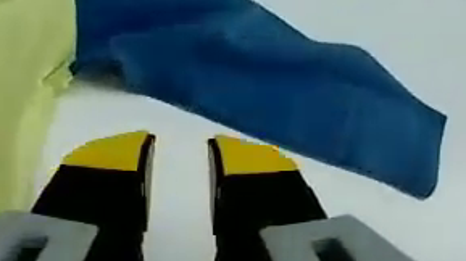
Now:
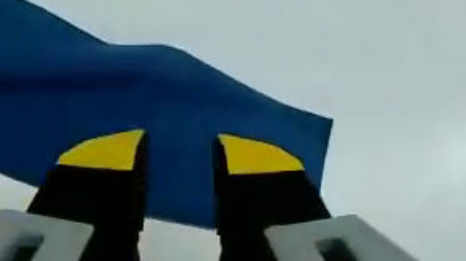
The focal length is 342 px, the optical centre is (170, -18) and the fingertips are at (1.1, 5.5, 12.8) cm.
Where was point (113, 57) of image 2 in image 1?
[316, 51]
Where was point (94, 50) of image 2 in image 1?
[302, 44]
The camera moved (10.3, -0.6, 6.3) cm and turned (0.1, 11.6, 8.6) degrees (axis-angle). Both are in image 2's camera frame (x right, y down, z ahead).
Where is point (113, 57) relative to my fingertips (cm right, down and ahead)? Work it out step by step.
In image 1: (316, 51)
Lens distortion: too large to triangulate
Estimated depth ≈ 19.5 cm
Right of the camera = (x − centre x) × depth / focal length = (113 − 170) × 19.5 / 342 = -3.2 cm
Down from the camera = (y − centre y) × depth / focal length = (57 − (-18)) × 19.5 / 342 = 4.3 cm
From the fingertips = (right, down, depth) − fingertips = (-3.2, 4.3, 19.5) − (1.1, 5.5, 12.8) = (-4.3, -1.2, 6.7) cm
Is that point where the fingertips would close? no
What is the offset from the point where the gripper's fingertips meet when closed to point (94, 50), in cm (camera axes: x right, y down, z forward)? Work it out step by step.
In image 1: (302, 44)
Lens distortion: too large to triangulate
Estimated depth ≈ 19.7 cm
Right of the camera ≈ -4.5 cm
Down from the camera ≈ 4.1 cm
From the fingertips = (right, down, depth) − fingertips = (-4.5, 4.1, 19.7) − (1.1, 5.5, 12.8) = (-5.6, -1.4, 6.9) cm
Is that point where the fingertips would close? no
